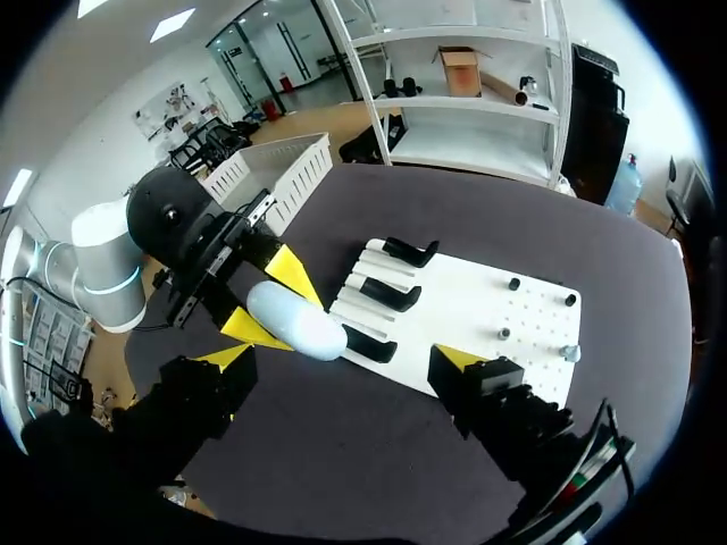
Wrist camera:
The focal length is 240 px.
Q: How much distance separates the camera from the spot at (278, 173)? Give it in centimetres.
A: Approx. 56.3 cm
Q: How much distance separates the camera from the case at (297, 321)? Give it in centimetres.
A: Approx. 10.3 cm
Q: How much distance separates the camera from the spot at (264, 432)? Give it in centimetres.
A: Approx. 22.4 cm
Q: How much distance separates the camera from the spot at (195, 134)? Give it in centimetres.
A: Approx. 255.1 cm
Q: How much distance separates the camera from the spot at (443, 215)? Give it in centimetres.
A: Approx. 32.5 cm
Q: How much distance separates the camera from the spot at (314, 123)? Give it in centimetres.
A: Approx. 287.7 cm
